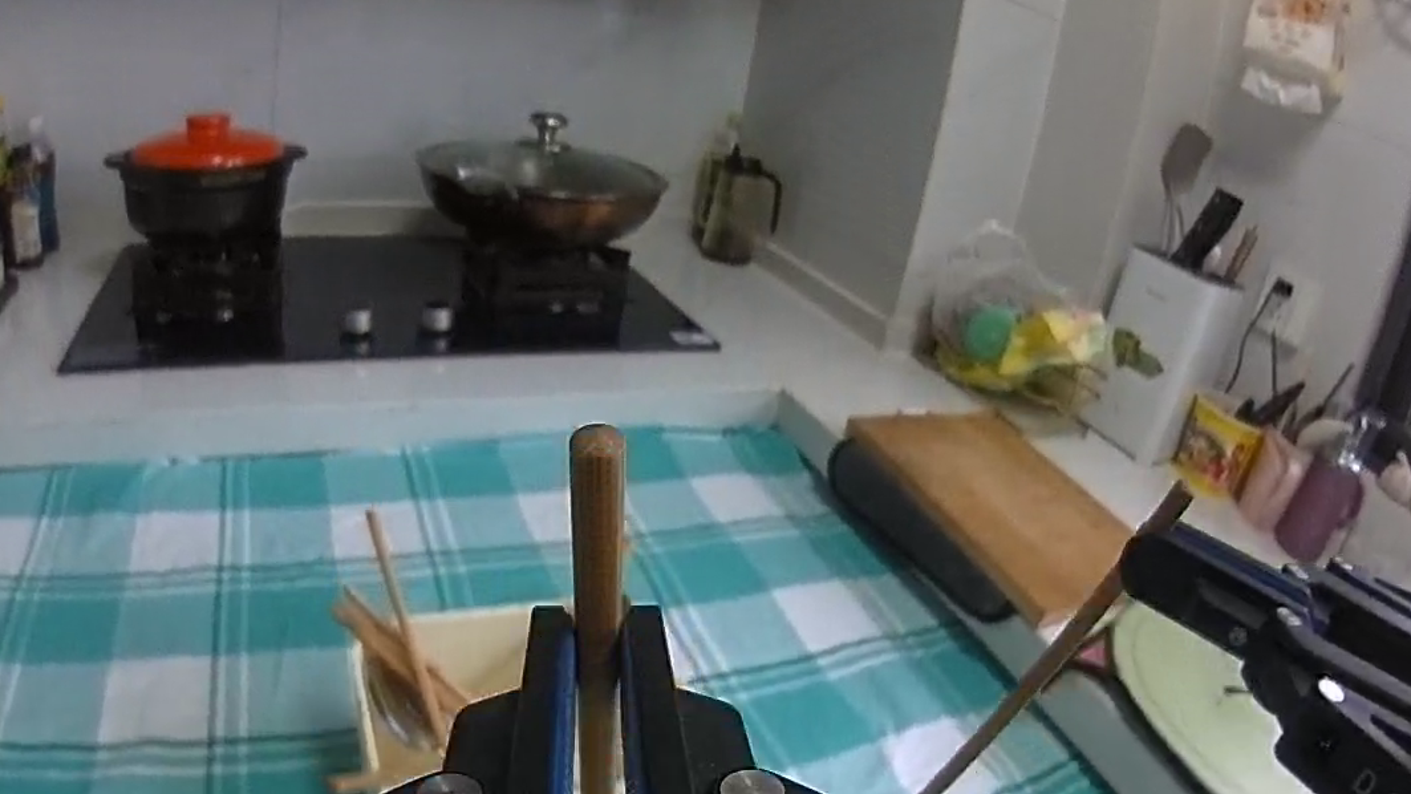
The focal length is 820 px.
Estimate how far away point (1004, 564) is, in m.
0.602
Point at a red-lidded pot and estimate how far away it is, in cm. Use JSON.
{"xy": [205, 182], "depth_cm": 80.3}
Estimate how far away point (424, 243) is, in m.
1.171
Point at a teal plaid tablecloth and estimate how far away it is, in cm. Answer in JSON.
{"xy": [132, 607], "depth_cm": 54.0}
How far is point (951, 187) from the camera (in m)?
0.958
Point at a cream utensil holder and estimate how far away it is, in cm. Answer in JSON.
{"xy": [450, 653], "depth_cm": 42.8}
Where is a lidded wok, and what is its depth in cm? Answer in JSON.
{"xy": [543, 189], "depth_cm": 89.5}
